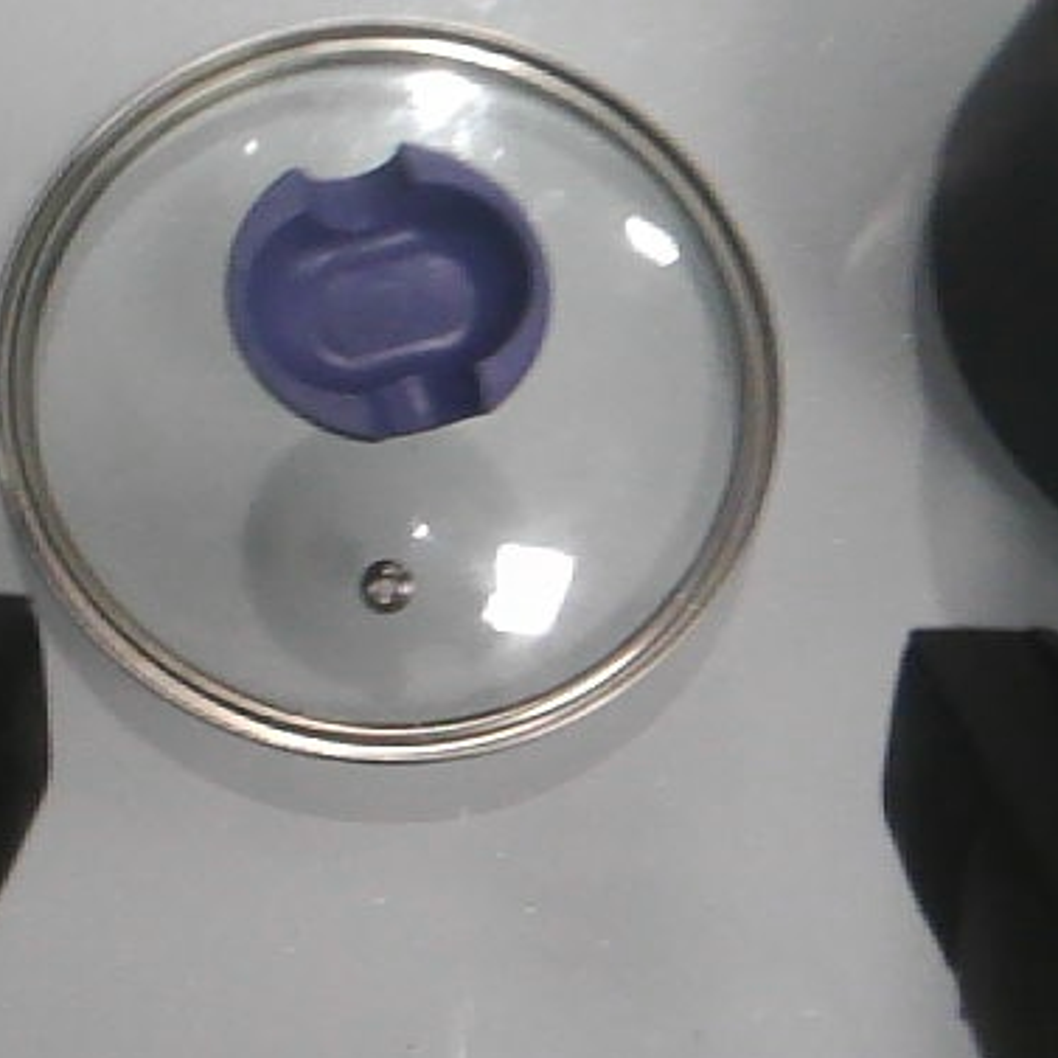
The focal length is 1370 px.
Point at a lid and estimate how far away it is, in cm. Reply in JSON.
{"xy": [383, 346], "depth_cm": 25.8}
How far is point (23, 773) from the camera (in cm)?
10.2
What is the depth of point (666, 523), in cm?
30.1
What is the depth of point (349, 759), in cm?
27.7
